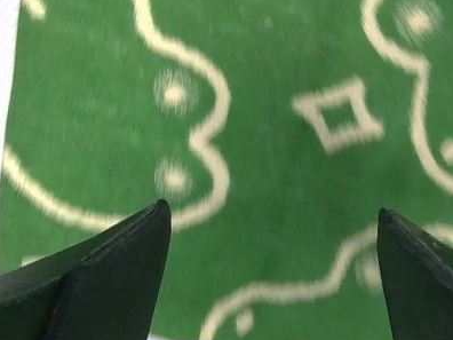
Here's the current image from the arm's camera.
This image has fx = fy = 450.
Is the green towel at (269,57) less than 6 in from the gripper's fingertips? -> Yep
